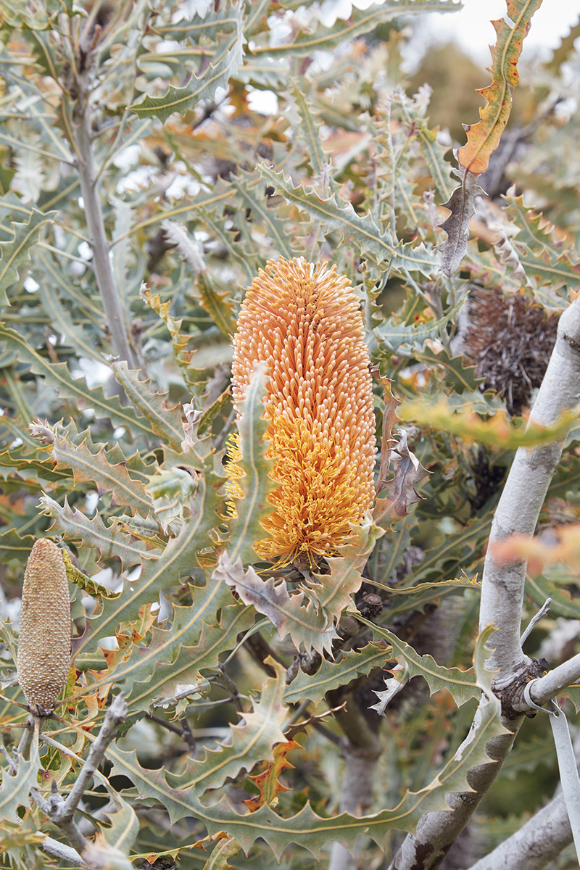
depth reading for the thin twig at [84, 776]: 45.2 cm
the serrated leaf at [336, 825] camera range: 46.4 cm
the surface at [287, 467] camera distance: 50.8 cm
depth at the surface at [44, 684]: 49.0 cm
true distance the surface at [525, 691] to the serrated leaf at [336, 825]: 11.7 cm
